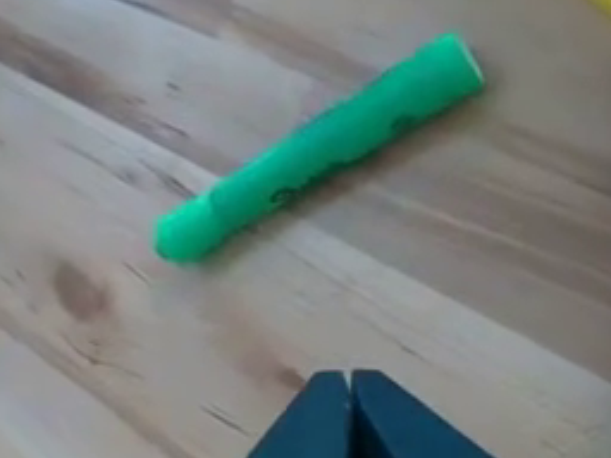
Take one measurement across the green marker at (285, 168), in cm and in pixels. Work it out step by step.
Real size ~ 12.0 cm
Edge pixels: (155, 248), (471, 56)
Size in pixels = sqrt((471 - 155)**2 + (248 - 56)**2) = 370 px
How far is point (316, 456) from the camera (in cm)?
7.7
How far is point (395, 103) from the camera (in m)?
0.23
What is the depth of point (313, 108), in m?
0.26
